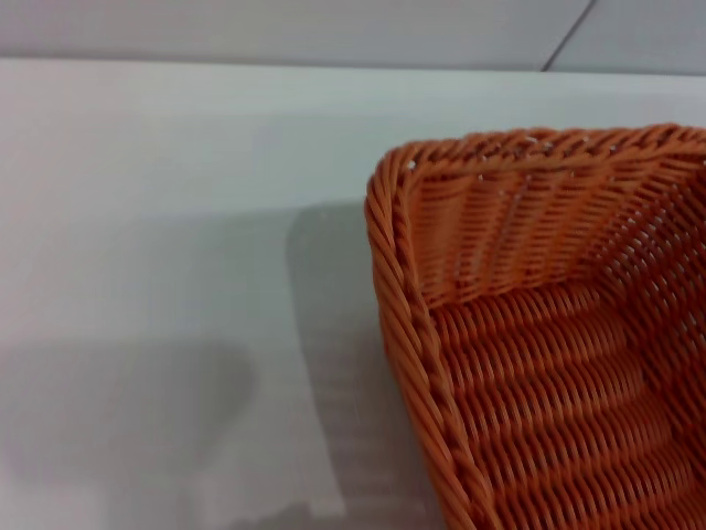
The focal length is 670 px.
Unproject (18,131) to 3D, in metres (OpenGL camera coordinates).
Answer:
(-0.171, 0.071, -0.355)

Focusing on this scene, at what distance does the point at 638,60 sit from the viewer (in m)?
0.49

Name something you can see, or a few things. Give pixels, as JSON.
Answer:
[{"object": "orange basket", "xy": [530, 331]}]

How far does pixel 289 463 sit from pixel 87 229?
0.16 meters

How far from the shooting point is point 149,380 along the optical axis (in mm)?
318

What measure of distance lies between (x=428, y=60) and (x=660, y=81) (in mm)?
200

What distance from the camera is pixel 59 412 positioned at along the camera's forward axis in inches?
11.89

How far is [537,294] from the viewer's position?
0.39 m

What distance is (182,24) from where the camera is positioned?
365 millimetres

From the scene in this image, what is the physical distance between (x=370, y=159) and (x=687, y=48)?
257mm

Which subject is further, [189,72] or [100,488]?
[189,72]

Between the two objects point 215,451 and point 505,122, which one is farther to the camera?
point 505,122

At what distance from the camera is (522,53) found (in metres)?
0.45

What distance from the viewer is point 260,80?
1.350 ft

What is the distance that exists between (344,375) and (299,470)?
5.3cm

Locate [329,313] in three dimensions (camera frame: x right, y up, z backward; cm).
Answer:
(-0.9, -2.4, -35.9)

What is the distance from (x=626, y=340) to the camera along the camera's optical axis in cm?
39.1
